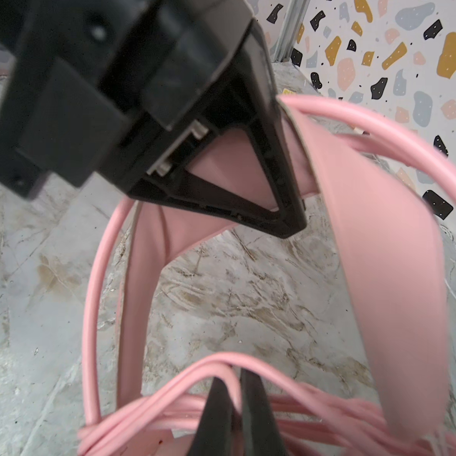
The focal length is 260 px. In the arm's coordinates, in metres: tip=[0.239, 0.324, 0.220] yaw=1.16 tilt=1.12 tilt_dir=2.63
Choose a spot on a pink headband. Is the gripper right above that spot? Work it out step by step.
Pink headband: at (225, 166)
Where the gripper would land: (188, 408)
Error right in the image ≈ -0.009 m (measured in the arm's xy plane; from this camera angle, the point appears right of the landing spot)
Error up in the image ≈ 0.067 m
Image right, in the arm's axes = (cos(yaw), sin(yaw)) = (cos(1.16), sin(1.16)) = (0.399, 0.917)
Image up, in the arm's axes = (-sin(yaw), cos(yaw)) = (-0.917, 0.399)
Move = error right · image right + error up · image up = -0.009 · (0.399, 0.917) + 0.067 · (-0.917, 0.399) = (-0.065, 0.018) m
Goal = tip + move = (0.239, 0.324) + (-0.065, 0.018) = (0.174, 0.342) m
Length of the move = √((-0.065)² + 0.018²) = 0.067 m
Lined up (within 0.02 m)? 0.067 ≥ 0.02, so no
